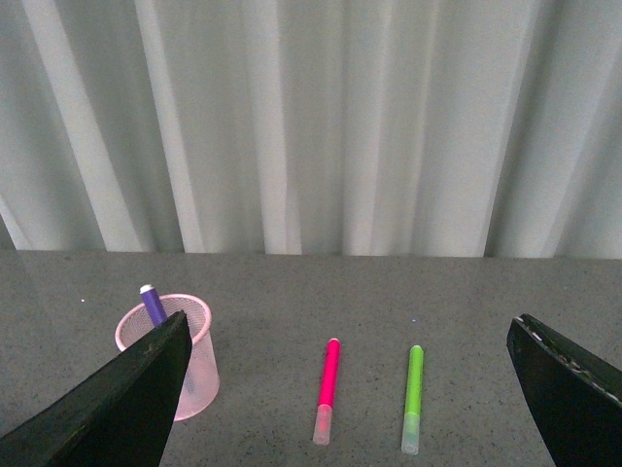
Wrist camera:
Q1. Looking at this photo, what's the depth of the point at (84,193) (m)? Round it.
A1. About 0.67 metres from the camera.

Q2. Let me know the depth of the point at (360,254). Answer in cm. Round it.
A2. Estimated at 67 centimetres.

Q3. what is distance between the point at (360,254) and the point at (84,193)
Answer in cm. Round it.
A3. It's about 49 centimetres.

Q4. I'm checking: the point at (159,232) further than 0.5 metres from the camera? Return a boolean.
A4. True

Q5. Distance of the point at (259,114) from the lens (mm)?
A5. 555 millimetres or so.

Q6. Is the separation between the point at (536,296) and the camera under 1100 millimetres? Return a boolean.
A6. True

